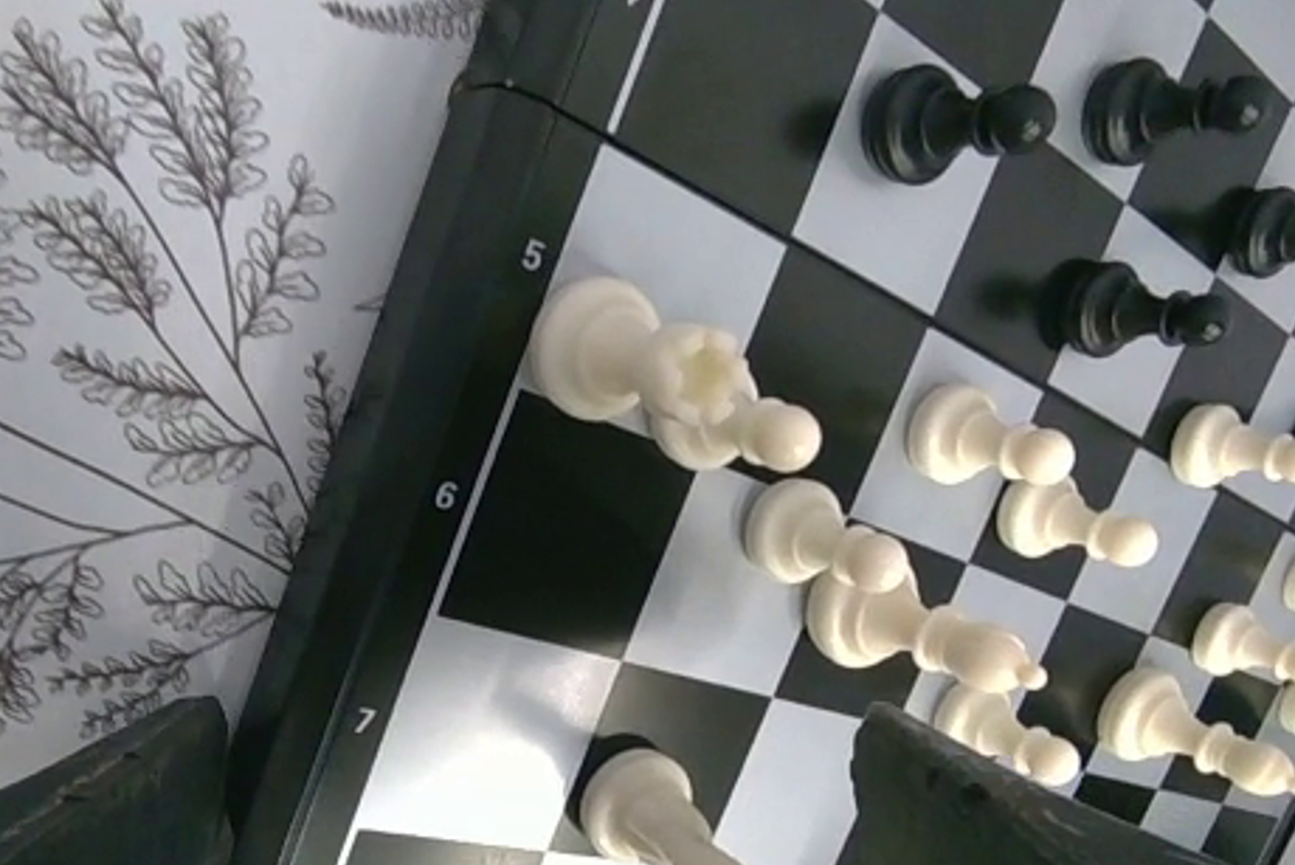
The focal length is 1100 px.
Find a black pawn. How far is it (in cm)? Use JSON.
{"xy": [919, 122], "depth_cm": 15.4}
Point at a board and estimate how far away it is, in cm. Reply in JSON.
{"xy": [525, 601], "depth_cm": 15.4}
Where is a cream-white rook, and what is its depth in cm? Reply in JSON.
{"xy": [1144, 717], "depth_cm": 23.3}
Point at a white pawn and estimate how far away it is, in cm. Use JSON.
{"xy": [1211, 446], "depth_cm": 21.2}
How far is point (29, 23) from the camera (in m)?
0.118
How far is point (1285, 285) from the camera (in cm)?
21.6
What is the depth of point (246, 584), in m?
0.149
